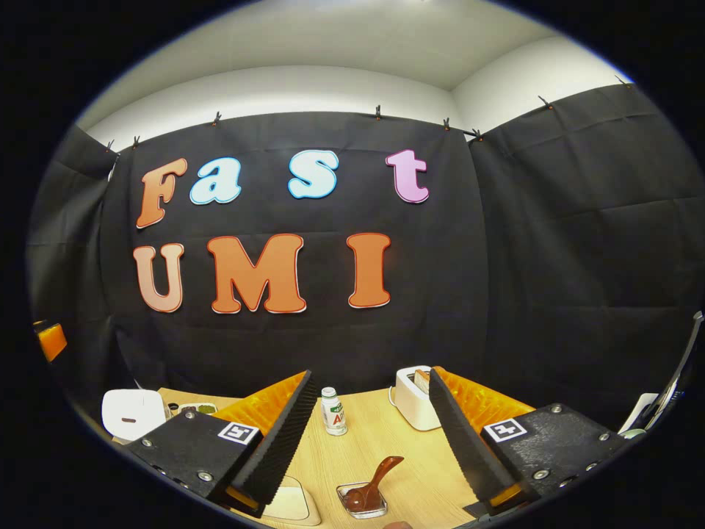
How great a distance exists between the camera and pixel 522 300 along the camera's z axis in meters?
0.735

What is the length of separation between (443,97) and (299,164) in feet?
4.602

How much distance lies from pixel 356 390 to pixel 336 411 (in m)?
0.394

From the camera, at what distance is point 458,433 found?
7.2cm

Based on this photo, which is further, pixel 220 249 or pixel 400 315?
pixel 400 315

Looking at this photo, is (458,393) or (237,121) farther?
(237,121)

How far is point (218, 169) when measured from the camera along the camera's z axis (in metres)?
0.755

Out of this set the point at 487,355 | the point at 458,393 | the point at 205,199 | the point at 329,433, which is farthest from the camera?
the point at 487,355

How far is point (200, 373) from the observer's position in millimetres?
738

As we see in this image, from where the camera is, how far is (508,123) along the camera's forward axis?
2.348 ft

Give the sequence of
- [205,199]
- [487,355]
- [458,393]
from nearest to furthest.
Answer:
[458,393] → [205,199] → [487,355]

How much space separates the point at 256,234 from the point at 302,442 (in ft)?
2.545

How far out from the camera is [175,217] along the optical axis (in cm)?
71.9

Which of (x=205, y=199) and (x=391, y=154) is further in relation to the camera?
(x=391, y=154)

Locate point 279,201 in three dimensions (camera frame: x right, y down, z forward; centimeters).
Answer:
(-26.8, -25.8, 80.2)

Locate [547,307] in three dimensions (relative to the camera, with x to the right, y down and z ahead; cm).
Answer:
(70.1, 17.4, 62.1)

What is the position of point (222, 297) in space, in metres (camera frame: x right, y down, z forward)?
(-0.478, 0.131, 0.758)

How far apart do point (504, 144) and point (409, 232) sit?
2.251 ft

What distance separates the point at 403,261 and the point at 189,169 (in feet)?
3.286

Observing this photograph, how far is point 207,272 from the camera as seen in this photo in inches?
29.48

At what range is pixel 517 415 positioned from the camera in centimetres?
6.5

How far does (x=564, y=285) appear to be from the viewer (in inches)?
22.16

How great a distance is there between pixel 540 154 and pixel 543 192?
0.622 ft
